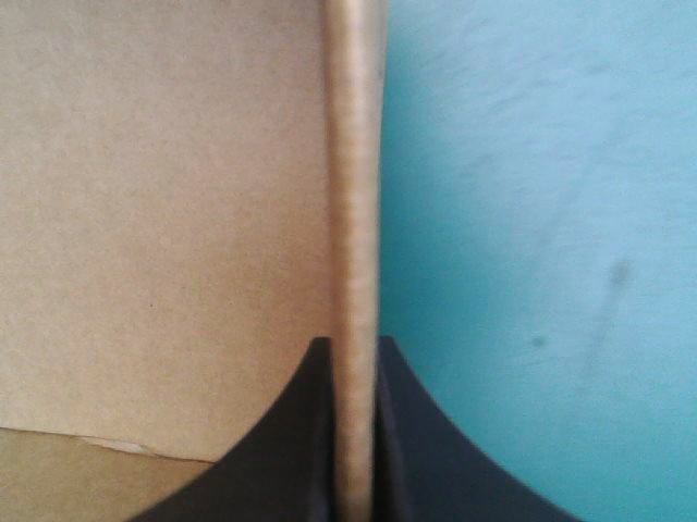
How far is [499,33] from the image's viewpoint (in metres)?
0.206

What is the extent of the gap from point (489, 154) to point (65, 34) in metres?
0.160

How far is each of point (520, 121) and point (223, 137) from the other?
0.368ft

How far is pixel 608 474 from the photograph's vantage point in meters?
0.217

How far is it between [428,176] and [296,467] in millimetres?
160

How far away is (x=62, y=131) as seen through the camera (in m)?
0.195

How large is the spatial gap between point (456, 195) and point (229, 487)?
16.8cm

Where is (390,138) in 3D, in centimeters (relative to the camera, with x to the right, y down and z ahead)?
(1.7, -3.9, 21.8)

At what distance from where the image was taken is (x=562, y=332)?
0.214 meters

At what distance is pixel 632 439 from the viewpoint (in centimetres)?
21.4

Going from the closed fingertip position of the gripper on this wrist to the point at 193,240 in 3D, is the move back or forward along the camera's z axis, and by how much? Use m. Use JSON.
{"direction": "forward", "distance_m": 0.073}

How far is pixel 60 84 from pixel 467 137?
0.151 meters

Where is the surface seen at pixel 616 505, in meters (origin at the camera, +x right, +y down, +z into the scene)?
(0.108, 0.108, 0.217)

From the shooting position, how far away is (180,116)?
18.8cm

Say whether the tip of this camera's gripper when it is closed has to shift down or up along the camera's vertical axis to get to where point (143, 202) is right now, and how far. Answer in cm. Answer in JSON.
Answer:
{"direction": "up", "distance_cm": 4.4}

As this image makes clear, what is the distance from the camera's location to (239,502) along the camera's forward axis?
6.2cm

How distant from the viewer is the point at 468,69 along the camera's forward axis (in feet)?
0.687

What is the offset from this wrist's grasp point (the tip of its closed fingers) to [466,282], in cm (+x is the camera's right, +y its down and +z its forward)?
(4.7, -1.3, 9.6)

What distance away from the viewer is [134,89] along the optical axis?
0.617ft

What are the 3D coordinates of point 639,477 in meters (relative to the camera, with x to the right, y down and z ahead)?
(0.116, 0.096, 0.215)

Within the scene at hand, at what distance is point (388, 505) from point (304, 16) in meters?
0.150

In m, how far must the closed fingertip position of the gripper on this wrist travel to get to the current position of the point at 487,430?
0.125
